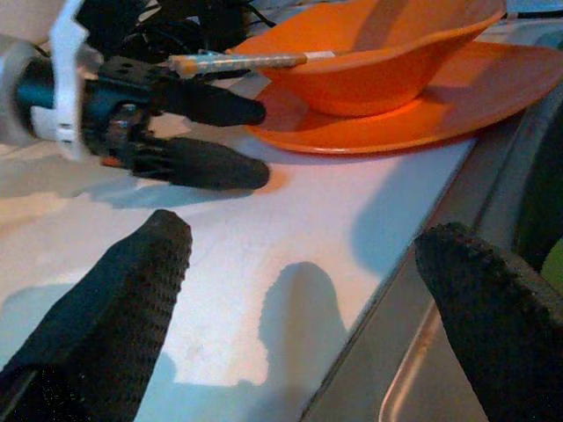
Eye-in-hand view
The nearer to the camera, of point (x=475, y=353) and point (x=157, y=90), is point (x=475, y=353).
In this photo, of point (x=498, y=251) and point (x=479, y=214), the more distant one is point (x=479, y=214).
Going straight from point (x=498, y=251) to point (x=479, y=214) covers 4.1 inches.
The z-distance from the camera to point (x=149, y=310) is 2.9 inches.
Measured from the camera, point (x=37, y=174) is 12.7 inches away.
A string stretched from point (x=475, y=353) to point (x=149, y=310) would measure 2.8 inches.
